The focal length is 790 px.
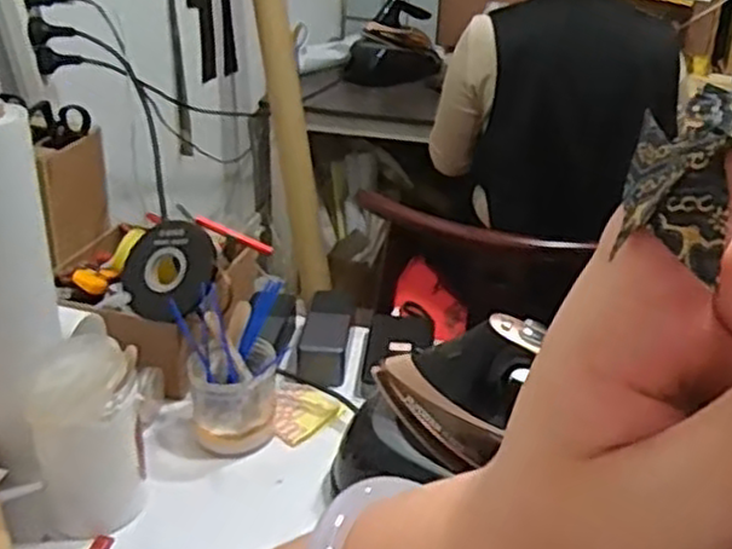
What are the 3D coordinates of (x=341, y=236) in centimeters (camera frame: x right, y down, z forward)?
(-5.9, -10.8, 214.0)

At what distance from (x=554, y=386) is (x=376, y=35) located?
187.2 centimetres

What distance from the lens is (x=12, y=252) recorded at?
0.73m

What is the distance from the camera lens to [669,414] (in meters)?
0.17

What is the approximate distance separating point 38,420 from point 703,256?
2.145ft

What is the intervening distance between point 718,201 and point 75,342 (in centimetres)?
66.8

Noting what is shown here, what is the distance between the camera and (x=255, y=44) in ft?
5.64

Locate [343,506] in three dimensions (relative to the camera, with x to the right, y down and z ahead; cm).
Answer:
(-0.6, 7.3, 26.4)

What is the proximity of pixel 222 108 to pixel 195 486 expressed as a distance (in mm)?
1058

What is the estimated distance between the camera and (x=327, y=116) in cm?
194.8

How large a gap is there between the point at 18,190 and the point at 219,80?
3.321 ft

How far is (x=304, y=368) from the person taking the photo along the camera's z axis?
931 millimetres

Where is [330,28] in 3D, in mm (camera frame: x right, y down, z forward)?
(-102, -739, 2321)

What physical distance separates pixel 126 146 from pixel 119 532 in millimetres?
601

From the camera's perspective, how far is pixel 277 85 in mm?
1648

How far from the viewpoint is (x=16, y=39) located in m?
1.01

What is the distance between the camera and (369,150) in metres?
2.06

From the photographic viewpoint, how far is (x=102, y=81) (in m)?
1.11
